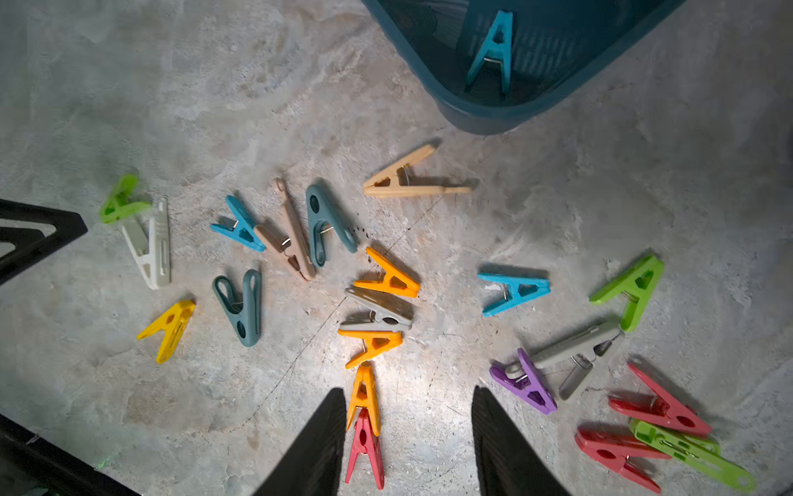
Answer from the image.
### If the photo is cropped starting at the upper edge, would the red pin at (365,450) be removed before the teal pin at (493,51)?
no

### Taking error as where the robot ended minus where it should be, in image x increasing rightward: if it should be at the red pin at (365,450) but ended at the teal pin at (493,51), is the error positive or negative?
positive

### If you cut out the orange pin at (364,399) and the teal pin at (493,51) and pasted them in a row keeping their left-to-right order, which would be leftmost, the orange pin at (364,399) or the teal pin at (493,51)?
the orange pin

